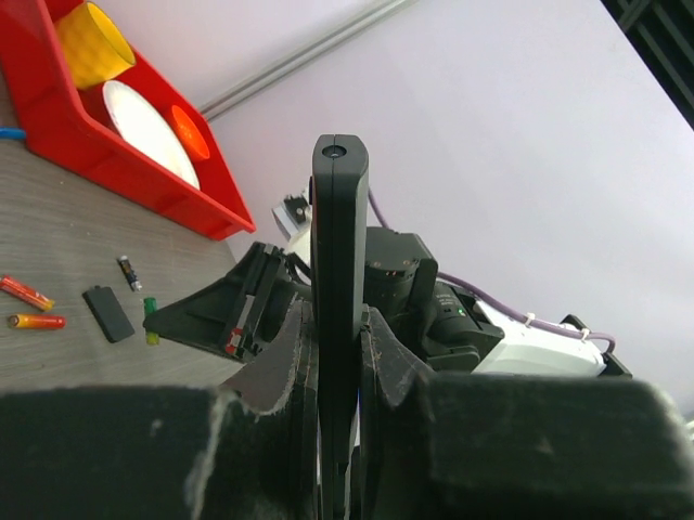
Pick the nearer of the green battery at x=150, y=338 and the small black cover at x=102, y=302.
Going with the green battery.
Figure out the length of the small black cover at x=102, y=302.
Roughly 2.3 inches at its longest.
